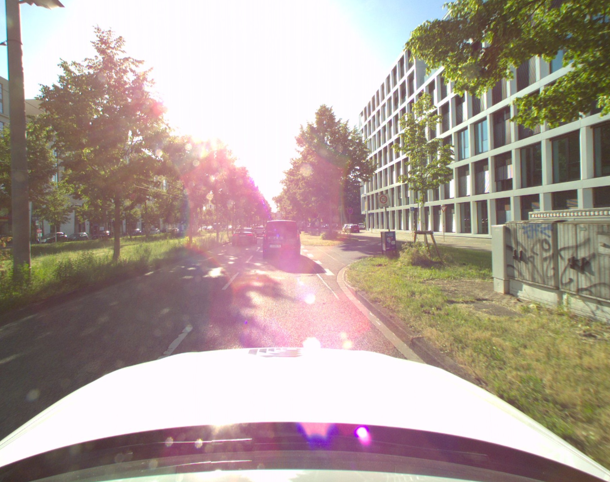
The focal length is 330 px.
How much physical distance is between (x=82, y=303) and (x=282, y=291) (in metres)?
4.20

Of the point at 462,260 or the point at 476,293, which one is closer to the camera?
the point at 476,293

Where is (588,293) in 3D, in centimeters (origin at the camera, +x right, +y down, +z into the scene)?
(403, 73, 524)

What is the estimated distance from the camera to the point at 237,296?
7133 millimetres

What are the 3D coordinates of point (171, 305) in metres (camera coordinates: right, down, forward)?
(-2.60, 1.22, 6.10)

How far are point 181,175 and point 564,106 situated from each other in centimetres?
1832

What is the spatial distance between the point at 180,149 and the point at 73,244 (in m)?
18.3

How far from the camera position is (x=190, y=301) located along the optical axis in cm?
649

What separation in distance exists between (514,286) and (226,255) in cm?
1259

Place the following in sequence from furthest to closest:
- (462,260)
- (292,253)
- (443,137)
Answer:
1. (292,253)
2. (462,260)
3. (443,137)

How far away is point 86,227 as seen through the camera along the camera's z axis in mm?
66236

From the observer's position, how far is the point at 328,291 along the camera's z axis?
7.80 metres

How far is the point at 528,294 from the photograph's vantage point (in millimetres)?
6451

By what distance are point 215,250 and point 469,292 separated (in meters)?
15.8

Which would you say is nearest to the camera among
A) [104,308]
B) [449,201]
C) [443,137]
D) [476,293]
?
[104,308]

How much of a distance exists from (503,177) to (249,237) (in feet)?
66.3

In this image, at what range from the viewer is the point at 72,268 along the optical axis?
727cm

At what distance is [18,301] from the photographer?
5.32 meters

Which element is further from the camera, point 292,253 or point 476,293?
point 292,253

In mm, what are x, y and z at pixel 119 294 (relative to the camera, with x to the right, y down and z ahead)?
(-4312, 1210, 7179)

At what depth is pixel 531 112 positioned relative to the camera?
4392mm

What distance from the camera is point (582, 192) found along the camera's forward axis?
20.4 m

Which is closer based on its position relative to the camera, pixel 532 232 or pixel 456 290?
pixel 532 232
